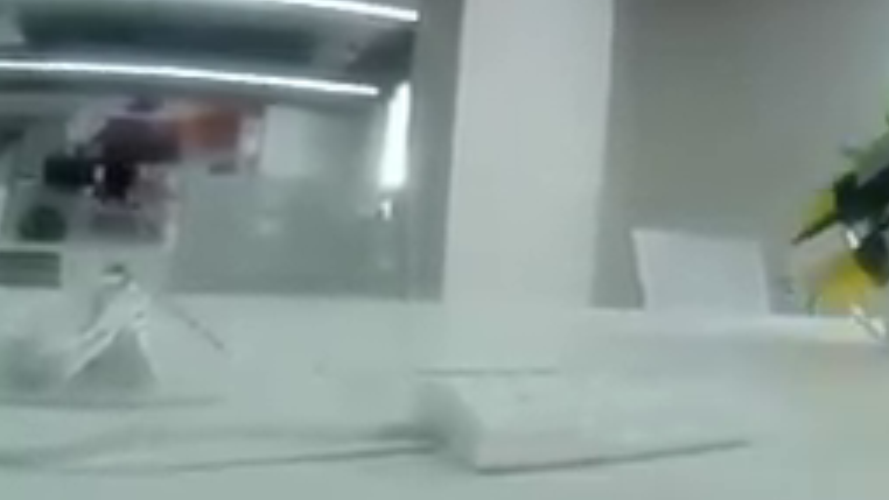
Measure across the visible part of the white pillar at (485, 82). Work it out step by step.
Real size ≈ 80.9 cm
Edge pixels: (414, 82), (607, 82)
Apparent size = 607 - 414 = 193 px
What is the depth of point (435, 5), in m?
3.036
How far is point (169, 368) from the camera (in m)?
0.504
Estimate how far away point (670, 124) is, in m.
3.061
